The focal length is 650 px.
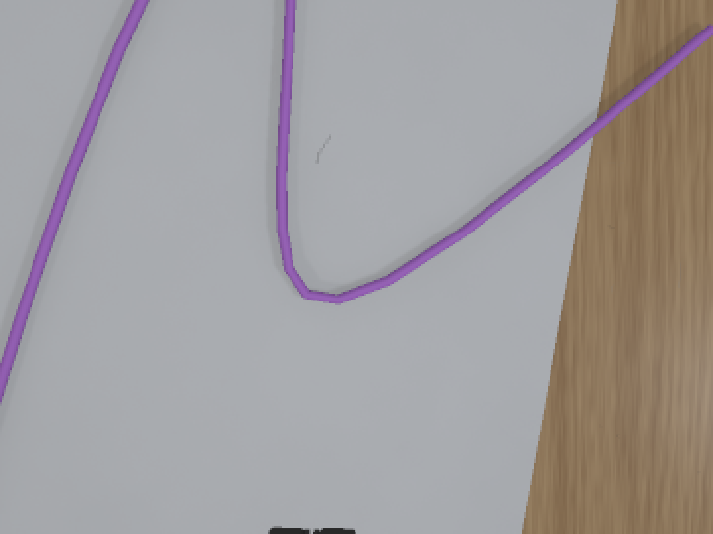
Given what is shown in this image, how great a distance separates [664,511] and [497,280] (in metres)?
0.11

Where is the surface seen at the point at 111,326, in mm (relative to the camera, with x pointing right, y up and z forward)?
(-78, -19, 208)

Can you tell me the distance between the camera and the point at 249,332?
0.700ft

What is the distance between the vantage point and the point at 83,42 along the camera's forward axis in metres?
0.20

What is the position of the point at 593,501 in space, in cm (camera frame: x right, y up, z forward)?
(8.9, -8.8, 23.6)

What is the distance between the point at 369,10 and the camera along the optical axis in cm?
20.8

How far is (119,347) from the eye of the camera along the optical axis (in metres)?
0.21

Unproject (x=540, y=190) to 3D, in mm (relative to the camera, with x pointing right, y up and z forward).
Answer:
(63, 26, 221)

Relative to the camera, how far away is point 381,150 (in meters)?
0.21

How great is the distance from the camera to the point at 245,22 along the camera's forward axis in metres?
0.20

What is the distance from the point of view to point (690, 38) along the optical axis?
0.22m

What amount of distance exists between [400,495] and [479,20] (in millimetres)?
162

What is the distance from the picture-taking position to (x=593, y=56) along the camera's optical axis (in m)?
0.22

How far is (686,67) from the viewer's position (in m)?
0.22
